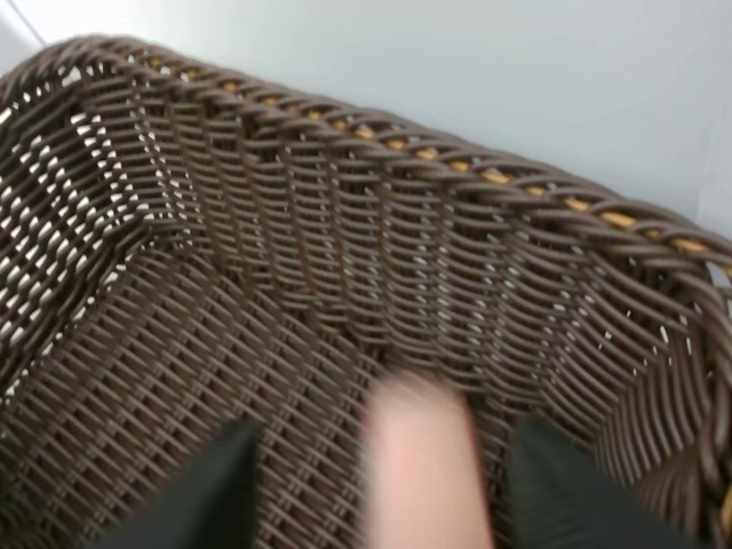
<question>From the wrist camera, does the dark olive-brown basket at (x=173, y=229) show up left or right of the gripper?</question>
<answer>left</answer>
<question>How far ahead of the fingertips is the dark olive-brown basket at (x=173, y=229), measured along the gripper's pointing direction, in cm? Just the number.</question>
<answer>20.3</answer>
